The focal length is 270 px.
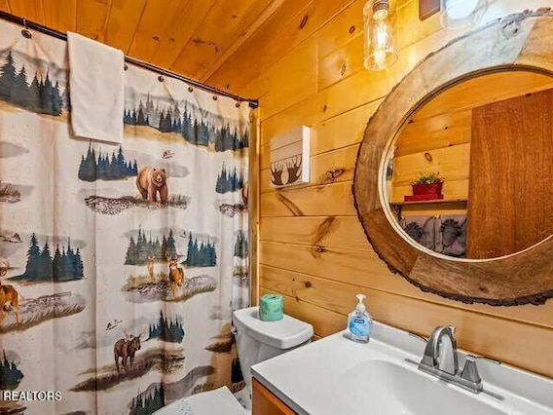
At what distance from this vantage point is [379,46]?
90 centimetres

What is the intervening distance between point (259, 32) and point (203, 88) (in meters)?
0.50

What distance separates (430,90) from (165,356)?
1527mm

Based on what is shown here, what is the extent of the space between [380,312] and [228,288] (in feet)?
2.72

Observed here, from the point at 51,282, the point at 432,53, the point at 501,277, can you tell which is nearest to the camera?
the point at 501,277

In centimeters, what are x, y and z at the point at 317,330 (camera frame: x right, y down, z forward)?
(18, 53, 117)

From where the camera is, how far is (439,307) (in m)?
0.78

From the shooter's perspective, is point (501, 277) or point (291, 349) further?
point (291, 349)

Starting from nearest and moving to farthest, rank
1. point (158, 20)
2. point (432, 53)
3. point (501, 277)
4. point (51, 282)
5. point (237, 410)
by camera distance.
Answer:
point (501, 277)
point (432, 53)
point (51, 282)
point (237, 410)
point (158, 20)

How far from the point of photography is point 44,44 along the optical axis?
1024 mm

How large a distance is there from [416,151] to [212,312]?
1213 mm

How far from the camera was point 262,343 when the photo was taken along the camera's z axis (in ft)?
3.69

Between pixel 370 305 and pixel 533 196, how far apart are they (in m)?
0.57

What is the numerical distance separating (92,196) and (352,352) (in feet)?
3.71

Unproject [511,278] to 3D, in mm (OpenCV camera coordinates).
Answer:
(562, 168, 637)

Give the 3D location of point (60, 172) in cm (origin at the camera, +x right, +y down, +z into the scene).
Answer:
(-81, -13, 106)

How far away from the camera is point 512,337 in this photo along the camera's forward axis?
65 cm

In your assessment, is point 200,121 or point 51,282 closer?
point 51,282

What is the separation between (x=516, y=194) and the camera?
0.67 m

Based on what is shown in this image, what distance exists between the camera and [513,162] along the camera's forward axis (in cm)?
67

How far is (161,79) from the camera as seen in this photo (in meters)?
1.29

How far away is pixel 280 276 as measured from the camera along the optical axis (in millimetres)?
1408

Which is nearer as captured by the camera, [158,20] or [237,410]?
[237,410]
